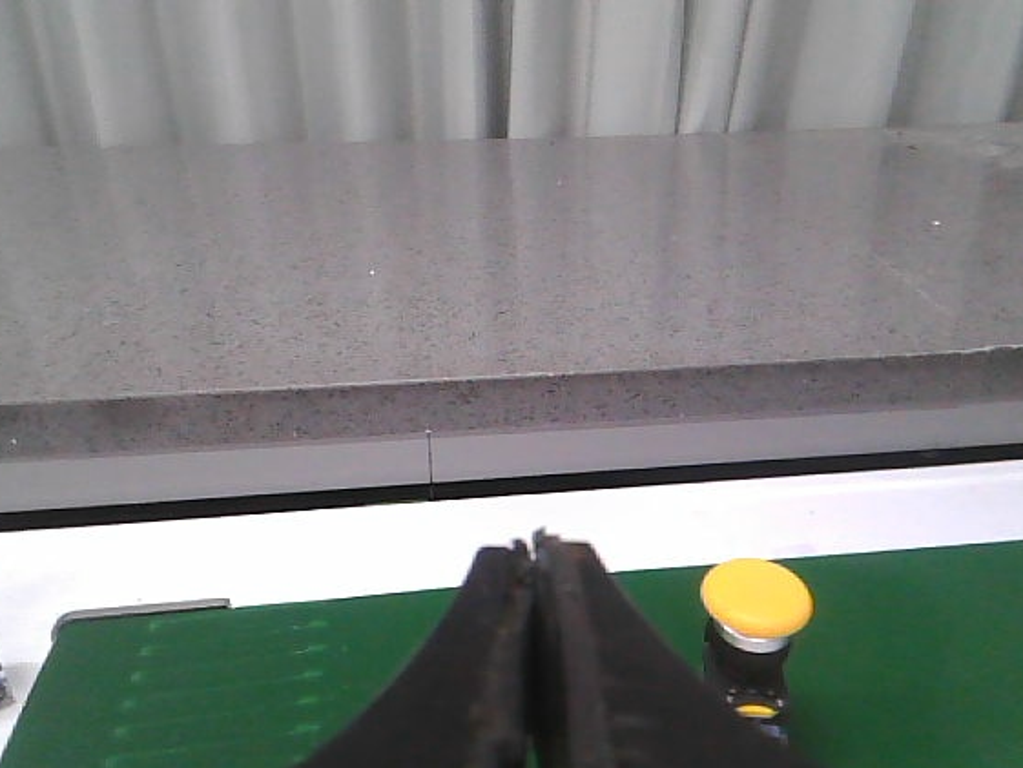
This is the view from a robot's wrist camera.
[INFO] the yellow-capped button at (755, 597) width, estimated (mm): 40
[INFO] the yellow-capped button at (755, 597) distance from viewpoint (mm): 333
